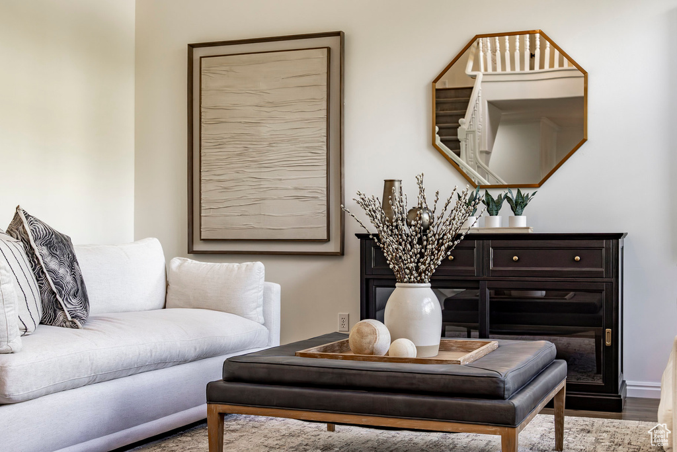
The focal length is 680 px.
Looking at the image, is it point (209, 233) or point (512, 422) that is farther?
point (209, 233)

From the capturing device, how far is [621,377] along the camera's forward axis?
3.39 meters

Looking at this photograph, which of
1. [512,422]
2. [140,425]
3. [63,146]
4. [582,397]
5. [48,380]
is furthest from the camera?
[63,146]

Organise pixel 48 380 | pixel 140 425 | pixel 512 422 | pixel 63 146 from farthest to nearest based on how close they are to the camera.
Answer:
pixel 63 146 → pixel 140 425 → pixel 48 380 → pixel 512 422

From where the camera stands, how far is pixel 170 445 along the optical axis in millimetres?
2527

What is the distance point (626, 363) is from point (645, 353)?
0.11 m

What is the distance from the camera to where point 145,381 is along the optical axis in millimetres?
2508

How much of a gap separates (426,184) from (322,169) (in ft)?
2.13

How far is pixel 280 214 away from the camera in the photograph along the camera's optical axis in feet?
13.9

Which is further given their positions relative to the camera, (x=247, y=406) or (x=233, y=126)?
(x=233, y=126)

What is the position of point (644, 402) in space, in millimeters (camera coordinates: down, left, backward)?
(887, -1539, -3400)

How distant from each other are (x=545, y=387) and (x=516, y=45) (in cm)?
234

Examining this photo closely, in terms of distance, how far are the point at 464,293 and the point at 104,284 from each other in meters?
1.75

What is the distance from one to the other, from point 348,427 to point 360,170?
1.79 m

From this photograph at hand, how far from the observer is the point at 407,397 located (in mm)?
1832

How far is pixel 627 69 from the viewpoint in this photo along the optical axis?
11.9 ft

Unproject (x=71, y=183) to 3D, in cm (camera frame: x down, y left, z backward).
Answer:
(-25, 160, -404)

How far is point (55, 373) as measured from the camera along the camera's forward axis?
6.96ft

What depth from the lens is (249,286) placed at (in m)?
3.25

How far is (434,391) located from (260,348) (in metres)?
1.56

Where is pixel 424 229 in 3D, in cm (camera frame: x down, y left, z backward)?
(2, -45, -353)

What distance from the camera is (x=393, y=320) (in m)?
2.22

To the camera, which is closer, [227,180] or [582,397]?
[582,397]
